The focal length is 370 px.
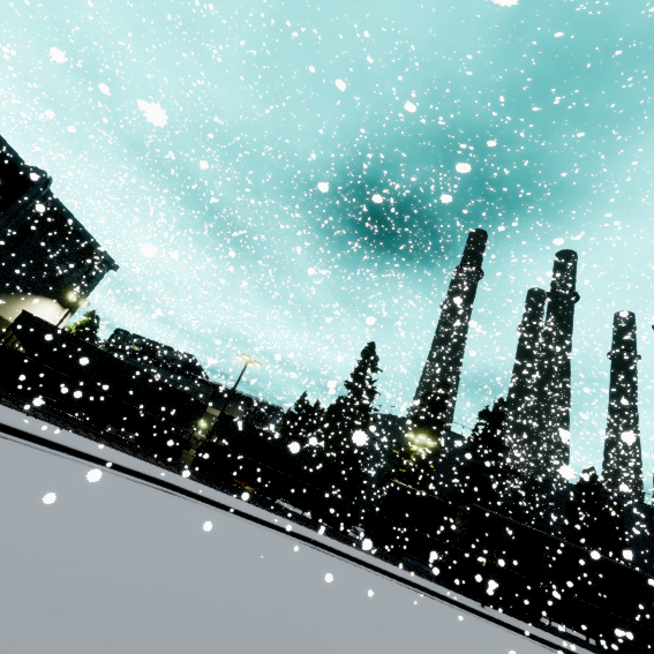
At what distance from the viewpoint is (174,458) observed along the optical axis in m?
24.9

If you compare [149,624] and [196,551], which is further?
[196,551]

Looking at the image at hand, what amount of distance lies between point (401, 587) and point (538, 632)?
8502 millimetres

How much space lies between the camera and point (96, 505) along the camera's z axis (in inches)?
256

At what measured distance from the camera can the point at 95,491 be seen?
755cm

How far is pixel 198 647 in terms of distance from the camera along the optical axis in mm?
3220

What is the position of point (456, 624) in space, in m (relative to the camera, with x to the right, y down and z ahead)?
(3.90, 8.99, 11.38)

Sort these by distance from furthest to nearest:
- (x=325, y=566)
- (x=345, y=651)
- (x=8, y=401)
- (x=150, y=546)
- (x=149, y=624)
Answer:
(x=8, y=401) → (x=325, y=566) → (x=150, y=546) → (x=345, y=651) → (x=149, y=624)

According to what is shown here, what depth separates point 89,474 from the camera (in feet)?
10.0

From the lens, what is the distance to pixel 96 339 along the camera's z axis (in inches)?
1582

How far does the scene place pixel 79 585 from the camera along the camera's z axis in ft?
11.0

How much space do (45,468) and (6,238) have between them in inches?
1289

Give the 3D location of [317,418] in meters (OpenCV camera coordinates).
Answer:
(-1.26, 12.46, 50.82)

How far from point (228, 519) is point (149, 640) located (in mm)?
10265

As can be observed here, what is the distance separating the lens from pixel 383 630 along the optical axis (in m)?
6.67

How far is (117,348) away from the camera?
1561 inches

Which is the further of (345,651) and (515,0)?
(345,651)

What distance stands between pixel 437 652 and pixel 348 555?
31.2ft

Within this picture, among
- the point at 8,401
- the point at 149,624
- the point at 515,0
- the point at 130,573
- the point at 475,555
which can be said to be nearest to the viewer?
the point at 515,0

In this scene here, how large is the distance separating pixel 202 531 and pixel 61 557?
5.14m

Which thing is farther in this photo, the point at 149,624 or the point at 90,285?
the point at 90,285

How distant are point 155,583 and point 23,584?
1.54 meters

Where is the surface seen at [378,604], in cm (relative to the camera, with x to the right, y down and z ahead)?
(124, 664, 899)
